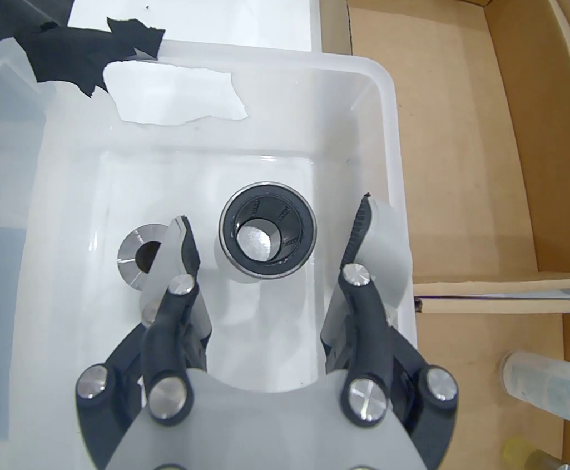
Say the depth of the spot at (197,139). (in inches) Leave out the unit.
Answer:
7.5
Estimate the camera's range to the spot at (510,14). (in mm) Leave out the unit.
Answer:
244
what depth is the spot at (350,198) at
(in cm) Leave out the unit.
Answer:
16.7
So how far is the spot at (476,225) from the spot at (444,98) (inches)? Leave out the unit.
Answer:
5.0
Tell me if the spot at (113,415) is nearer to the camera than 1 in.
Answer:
No
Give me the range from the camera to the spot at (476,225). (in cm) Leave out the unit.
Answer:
23.6
